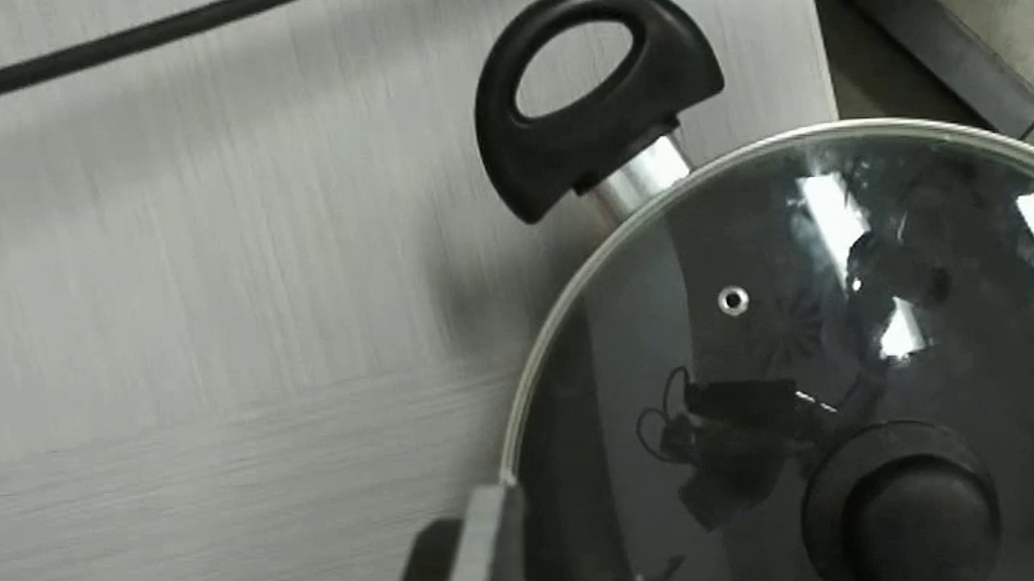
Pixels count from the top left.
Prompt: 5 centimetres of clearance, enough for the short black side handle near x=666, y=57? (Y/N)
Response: N

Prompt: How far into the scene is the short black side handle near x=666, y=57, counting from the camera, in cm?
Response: 34.9 centimetres

